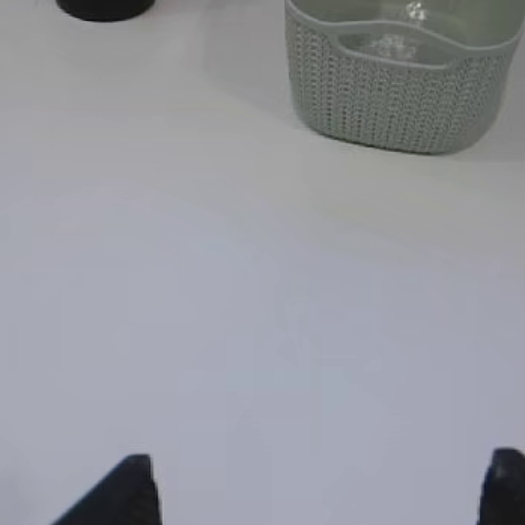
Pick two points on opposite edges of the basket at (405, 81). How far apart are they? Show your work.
Real size ≈ 13.9 cm
Edges: (289, 69), (509, 69)
Size in the image = 509 - 289 = 220 px
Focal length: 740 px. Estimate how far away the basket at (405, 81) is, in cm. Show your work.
Depth = focal length · real size / size in the image = 740 · 13.9 / 220 = 46.8 cm
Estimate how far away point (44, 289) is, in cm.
40.9
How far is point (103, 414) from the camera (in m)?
0.365
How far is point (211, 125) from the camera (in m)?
0.508
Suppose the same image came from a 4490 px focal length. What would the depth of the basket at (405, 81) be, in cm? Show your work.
Depth = focal length · real size / size in the image = 4490 · 13.9 / 220 = 283.7 cm
